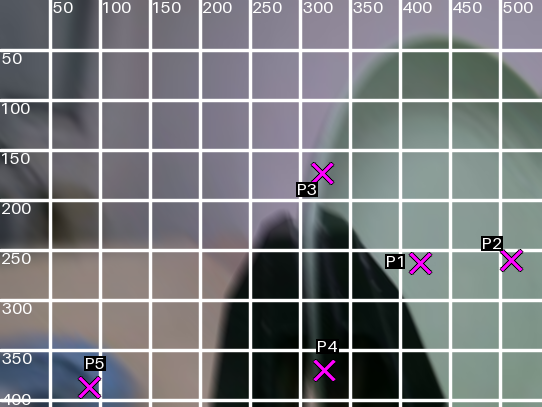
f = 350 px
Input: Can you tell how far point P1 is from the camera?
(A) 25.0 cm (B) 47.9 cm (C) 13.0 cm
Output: (C)
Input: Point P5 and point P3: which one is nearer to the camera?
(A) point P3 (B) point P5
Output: (A)
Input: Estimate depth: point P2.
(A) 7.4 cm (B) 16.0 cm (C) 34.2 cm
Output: (B)
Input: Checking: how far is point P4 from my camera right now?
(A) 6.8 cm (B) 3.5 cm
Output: (A)
